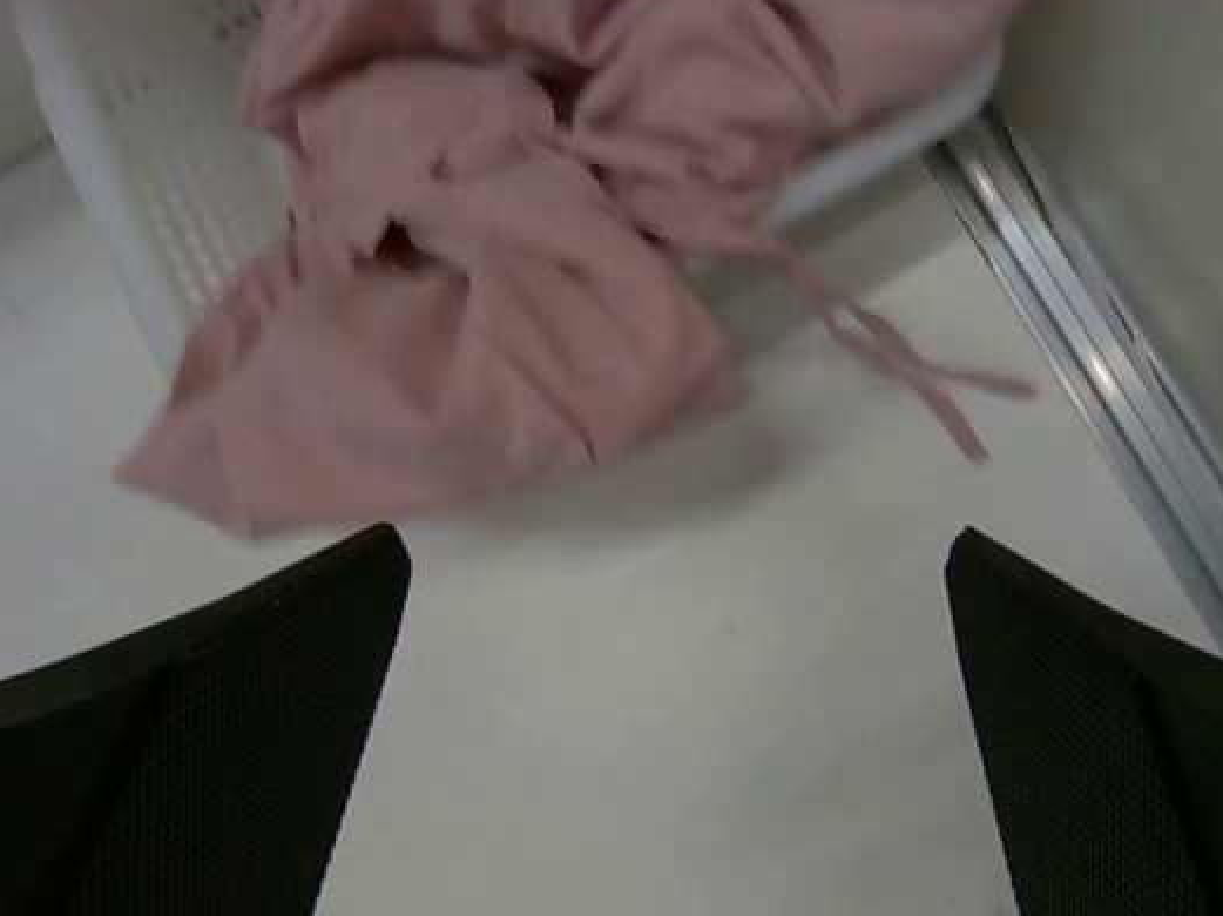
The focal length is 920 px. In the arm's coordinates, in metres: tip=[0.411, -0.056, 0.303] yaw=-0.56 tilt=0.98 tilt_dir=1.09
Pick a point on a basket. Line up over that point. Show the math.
Basket: at (134, 5)
Spot straight below the gripper: (765, 530)
Error right in the image ≈ -0.284 m
Error up in the image ≈ 0.234 m
Image right, in the arm's axes = (cos(yaw), sin(yaw)) = (cos(-0.56), sin(-0.56)) = (0.847, -0.531)
Image up, in the arm's axes = (-sin(yaw), cos(yaw)) = (0.531, 0.847)
Move = error right × image right + error up × image up = -0.284 × (0.847, -0.531) + 0.234 × (0.531, 0.847) = (-0.116, 0.349) m
New position = tip + move = (0.411, -0.056) + (-0.116, 0.349) = (0.295, 0.293) m
Length of the move = √((-0.116)² + 0.349²) = 0.368 m
Lined up before moving (within 0.02 m)? 0.368 ≥ 0.02, so no
